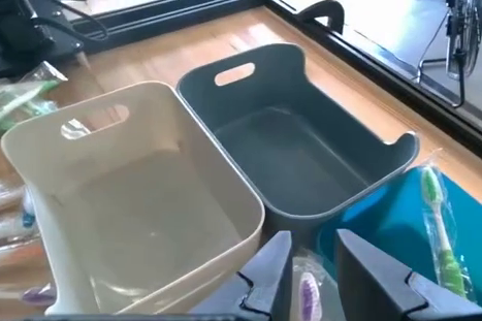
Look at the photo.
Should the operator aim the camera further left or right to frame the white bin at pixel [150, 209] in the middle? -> Left.
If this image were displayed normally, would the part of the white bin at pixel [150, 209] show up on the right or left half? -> Left.
